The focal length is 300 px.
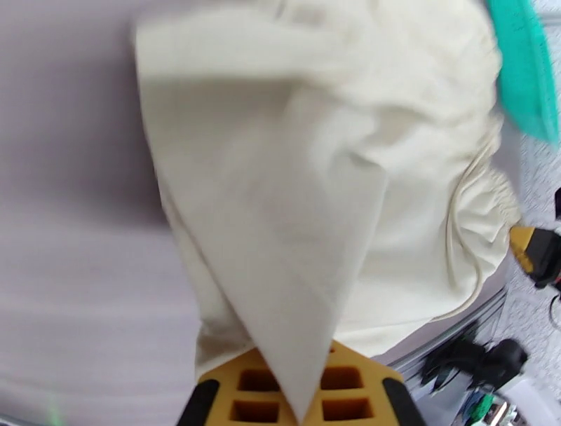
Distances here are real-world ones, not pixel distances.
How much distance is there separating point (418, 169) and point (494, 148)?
0.214m

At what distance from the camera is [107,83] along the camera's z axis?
136 mm

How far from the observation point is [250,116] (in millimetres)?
175

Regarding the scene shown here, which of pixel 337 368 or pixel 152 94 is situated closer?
pixel 337 368

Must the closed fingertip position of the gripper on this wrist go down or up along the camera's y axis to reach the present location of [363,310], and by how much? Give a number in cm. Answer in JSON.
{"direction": "down", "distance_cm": 3.7}

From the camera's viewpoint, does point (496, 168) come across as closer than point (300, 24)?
No

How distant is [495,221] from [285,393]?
37.8cm

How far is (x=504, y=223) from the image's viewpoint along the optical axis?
0.313 m

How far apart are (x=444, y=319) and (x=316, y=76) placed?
39.9 cm

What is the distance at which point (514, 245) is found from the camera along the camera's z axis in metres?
0.286

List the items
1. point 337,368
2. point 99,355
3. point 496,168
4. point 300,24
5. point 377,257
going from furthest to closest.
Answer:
point 496,168 → point 377,257 → point 300,24 → point 99,355 → point 337,368

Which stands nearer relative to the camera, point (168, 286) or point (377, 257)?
point (168, 286)

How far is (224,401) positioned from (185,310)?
14.1 cm

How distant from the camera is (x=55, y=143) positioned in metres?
0.124

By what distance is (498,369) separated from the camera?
30.5 centimetres

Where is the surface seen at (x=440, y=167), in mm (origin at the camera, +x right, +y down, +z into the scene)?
(166, -45, 291)

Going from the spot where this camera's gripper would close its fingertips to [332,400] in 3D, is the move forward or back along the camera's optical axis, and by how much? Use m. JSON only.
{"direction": "back", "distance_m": 0.035}

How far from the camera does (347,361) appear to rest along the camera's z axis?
0.069 m

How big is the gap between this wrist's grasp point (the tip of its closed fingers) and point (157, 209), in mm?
120

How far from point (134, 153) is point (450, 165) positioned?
315 mm

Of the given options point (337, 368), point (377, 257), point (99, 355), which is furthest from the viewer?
point (377, 257)

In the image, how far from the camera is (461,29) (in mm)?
286

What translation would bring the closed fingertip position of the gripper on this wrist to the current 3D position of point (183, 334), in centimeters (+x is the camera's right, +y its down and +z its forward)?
(-7.6, 3.9, 8.9)

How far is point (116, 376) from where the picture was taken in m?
0.153

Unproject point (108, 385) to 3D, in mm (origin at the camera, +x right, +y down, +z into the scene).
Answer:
(-132, 130, 149)

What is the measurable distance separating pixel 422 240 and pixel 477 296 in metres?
0.322

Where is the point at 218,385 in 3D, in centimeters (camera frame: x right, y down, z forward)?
(-1.7, 4.2, 5.8)
